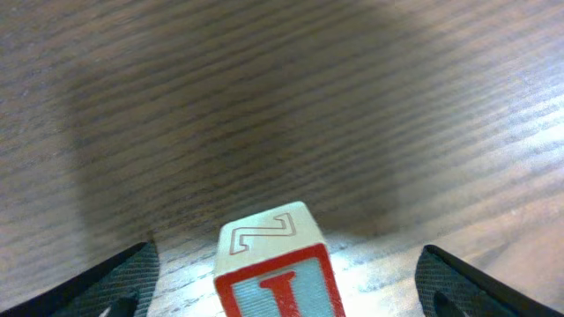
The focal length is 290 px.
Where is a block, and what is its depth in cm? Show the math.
Location: (275, 278)
Edge pixels: (216, 286), (328, 256)
Apparent size = sqrt((328 - 216)**2 + (286 - 256)**2) = 116 px
Real size ~ 2.8 cm
Distance from the camera = focal length * real size / apparent size = 290 * 2.8 / 116 = 7.0 cm
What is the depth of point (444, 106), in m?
0.099
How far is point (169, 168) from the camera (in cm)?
9.1
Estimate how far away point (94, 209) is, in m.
0.090
